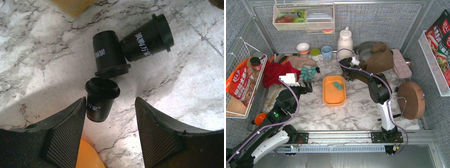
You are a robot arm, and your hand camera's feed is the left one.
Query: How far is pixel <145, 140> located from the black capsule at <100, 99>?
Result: Close to 5.4 centimeters.
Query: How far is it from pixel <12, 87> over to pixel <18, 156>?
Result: About 16.6 centimeters.
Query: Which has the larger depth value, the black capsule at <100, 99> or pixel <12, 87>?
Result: pixel <12, 87>
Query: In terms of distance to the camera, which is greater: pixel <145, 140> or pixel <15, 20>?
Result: Pixel <15, 20> is further.
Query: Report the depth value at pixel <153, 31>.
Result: Somewhere near 11.4 centimeters.
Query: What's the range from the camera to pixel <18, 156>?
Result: Approximately 4.9 centimeters.
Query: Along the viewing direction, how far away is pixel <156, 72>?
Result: It's 15.0 centimeters away.
